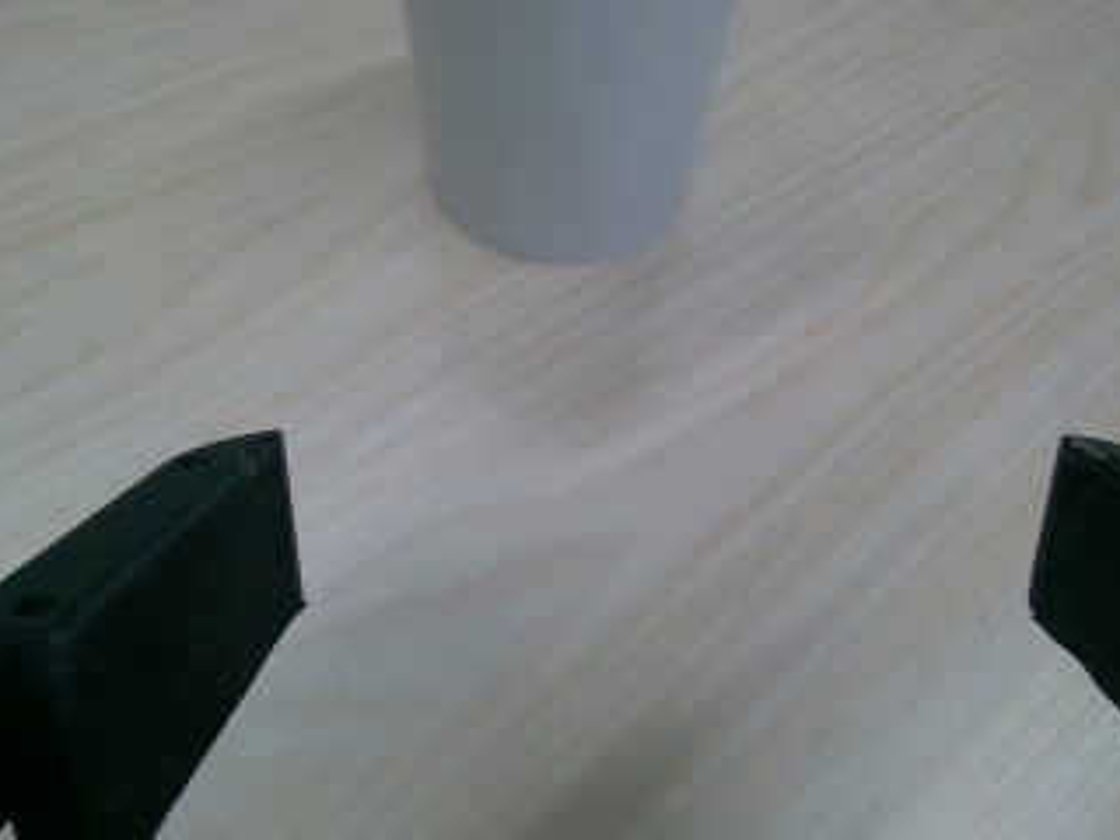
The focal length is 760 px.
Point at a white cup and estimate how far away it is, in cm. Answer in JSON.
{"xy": [565, 82], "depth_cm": 17.4}
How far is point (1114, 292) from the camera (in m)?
0.23
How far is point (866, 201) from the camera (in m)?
0.24
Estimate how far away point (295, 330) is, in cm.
20.2
